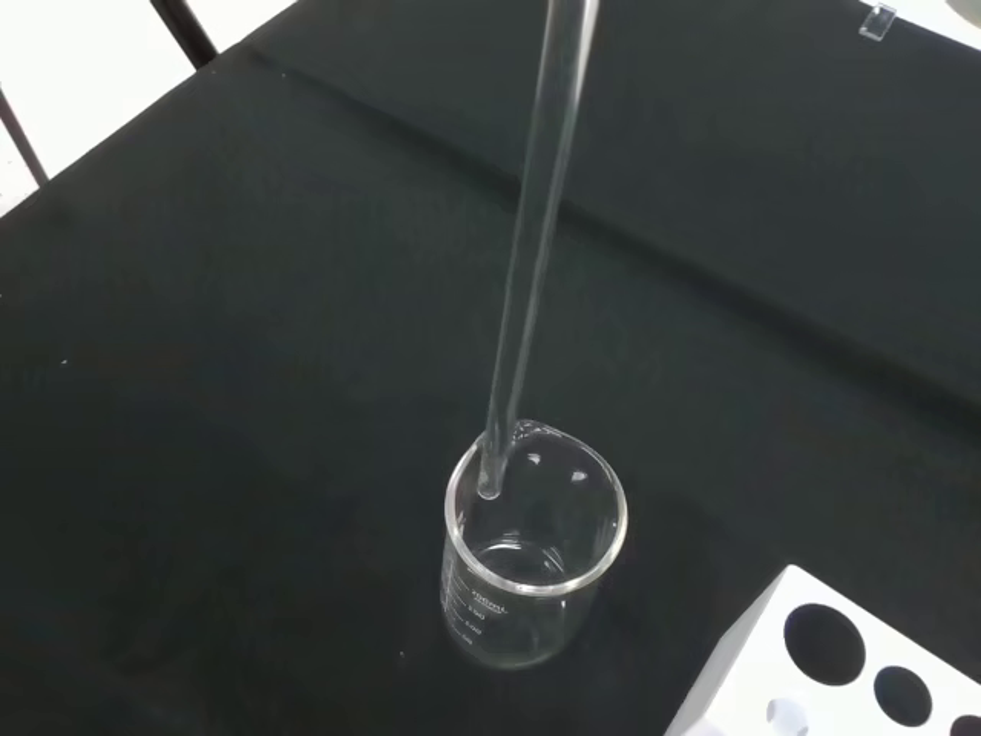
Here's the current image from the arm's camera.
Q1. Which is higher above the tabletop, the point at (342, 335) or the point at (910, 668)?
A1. the point at (910, 668)

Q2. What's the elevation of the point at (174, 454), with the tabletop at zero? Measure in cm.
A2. 0.0 cm

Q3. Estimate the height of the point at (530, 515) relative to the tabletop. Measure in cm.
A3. 3.5 cm

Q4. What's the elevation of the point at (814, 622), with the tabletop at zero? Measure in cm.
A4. 8.2 cm

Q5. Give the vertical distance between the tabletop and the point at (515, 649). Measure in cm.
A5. 2.5 cm

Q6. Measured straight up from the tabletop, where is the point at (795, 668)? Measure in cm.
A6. 8.8 cm

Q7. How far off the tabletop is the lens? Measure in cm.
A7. 40.9 cm

